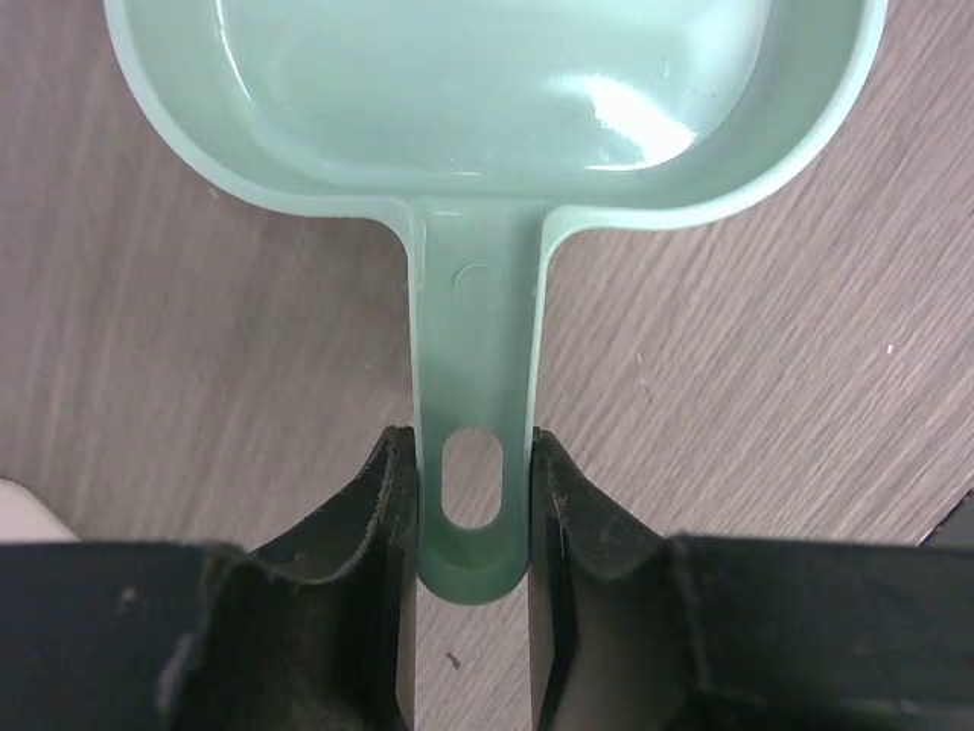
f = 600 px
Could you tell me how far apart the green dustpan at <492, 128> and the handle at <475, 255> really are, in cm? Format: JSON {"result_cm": 3}
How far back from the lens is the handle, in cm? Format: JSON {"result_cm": 11}
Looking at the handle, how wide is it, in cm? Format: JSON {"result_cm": 2}
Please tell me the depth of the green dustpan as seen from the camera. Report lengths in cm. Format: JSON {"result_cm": 13}
